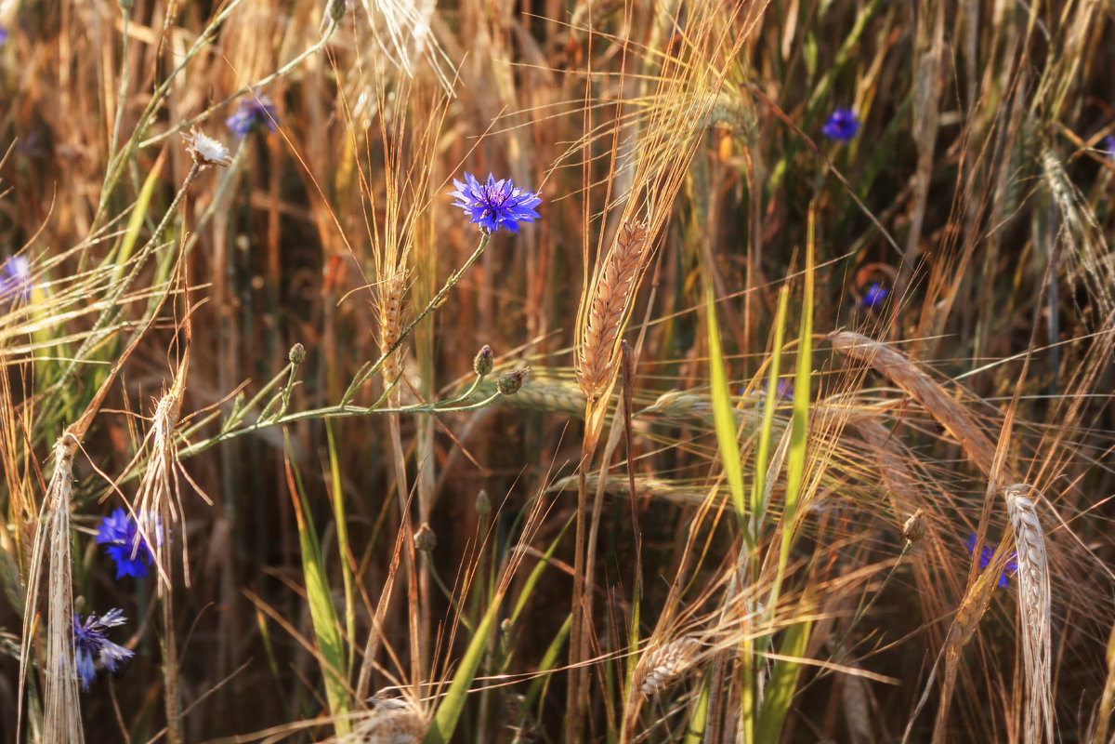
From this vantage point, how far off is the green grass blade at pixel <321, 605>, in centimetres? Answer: The green grass blade at pixel <321, 605> is at a depth of 54.3 cm.
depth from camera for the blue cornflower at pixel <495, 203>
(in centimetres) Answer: By my estimate, the blue cornflower at pixel <495, 203> is 53.9 cm from the camera.
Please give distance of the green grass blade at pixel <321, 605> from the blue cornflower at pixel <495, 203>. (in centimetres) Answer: Between the green grass blade at pixel <321, 605> and the blue cornflower at pixel <495, 203>, the distance is 18.7 cm.
